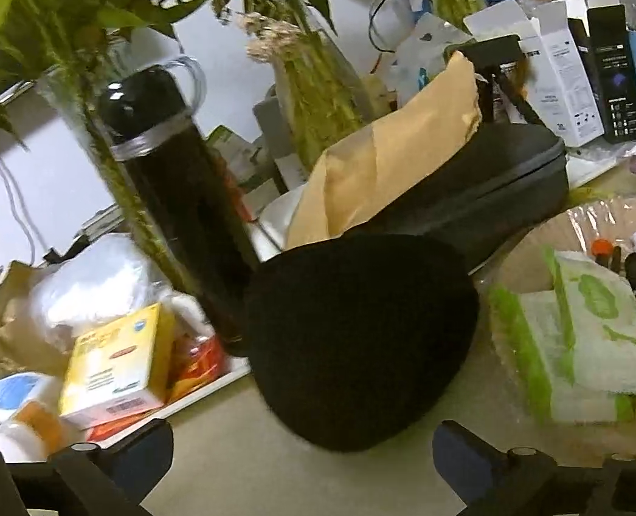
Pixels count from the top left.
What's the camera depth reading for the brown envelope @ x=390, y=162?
31.9 cm.
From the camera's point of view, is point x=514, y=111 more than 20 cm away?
Yes.
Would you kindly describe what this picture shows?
A cluttered light-coloured tabletop holds a rounded black object in the middle, a tall dark bottle, a black case with brown paper on it, green-and-white packets, various boxes and plant stems in clear vases, with two dark gripper fingers at the bottom edge.
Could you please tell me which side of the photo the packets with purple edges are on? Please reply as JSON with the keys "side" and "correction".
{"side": "right", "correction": "The packets have green edges, not purple ones."}
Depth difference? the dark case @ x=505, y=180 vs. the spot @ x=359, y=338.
8.9 cm.
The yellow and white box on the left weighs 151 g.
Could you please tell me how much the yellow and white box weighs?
The yellow and white box weighs 151 g.
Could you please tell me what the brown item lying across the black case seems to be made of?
Brown paper
